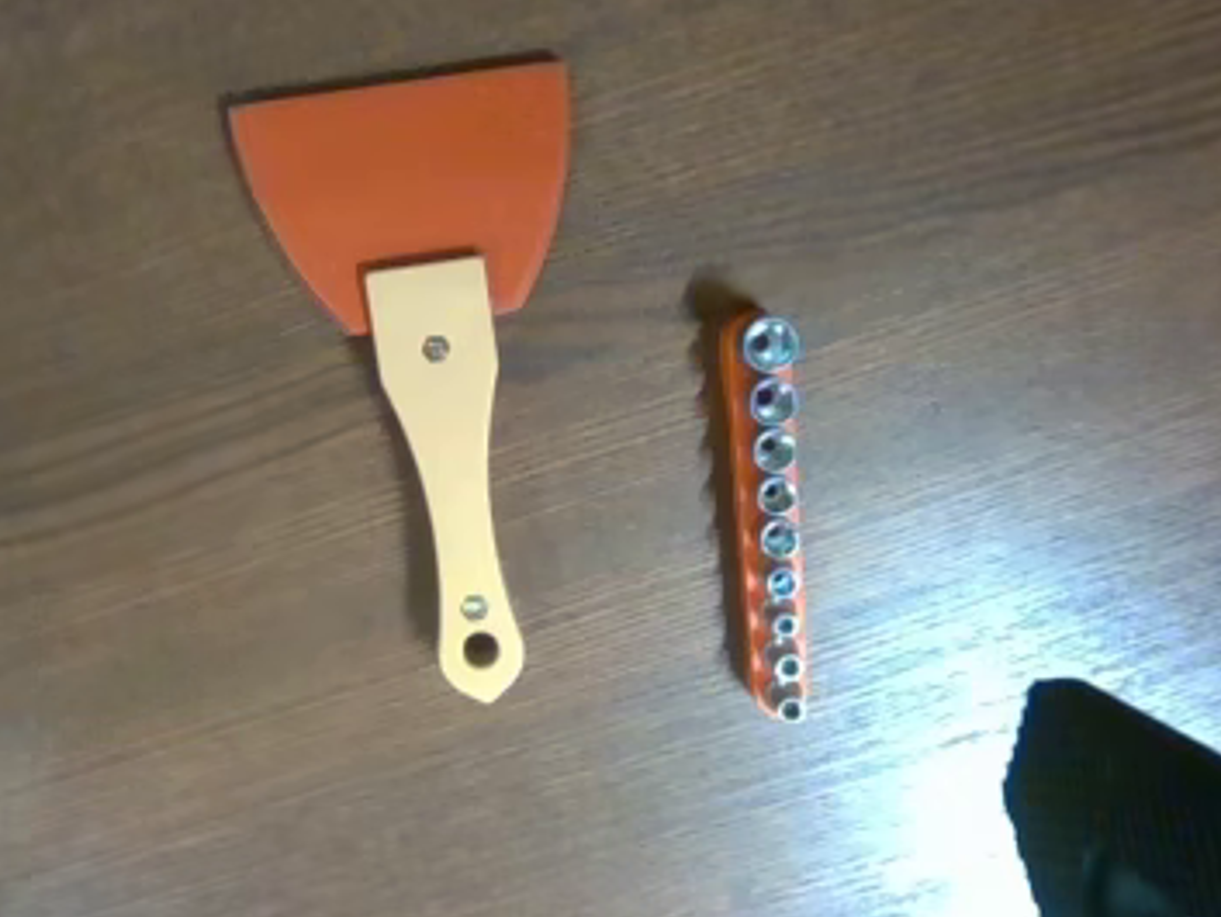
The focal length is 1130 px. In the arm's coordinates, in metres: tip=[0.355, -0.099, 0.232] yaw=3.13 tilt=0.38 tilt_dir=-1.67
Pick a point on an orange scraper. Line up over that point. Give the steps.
Orange scraper: pixel (409, 167)
Spot straight below the gripper: (438, 404)
Error right in the image ~ -0.009 m
Error up in the image ~ 0.068 m
Image right, in the arm's axes = (cos(yaw), sin(yaw)) = (cos(3.13), sin(3.13)) = (-1.000, 0.012)
Image up, in the arm's axes = (-sin(yaw), cos(yaw)) = (-0.012, -1.000)
Move = error right * image right + error up * image up = -0.009 * (-1.000, 0.012) + 0.068 * (-0.012, -1.000) = (0.008, -0.068) m
Goal = tip + move = (0.355, -0.099) + (0.008, -0.068) = (0.363, -0.167) m
Distance to move = sqrt(0.008**2 + (-0.068)**2) = 0.068 m
Already lined up (within 0.02 m)? 0.068 >= 0.02, so no
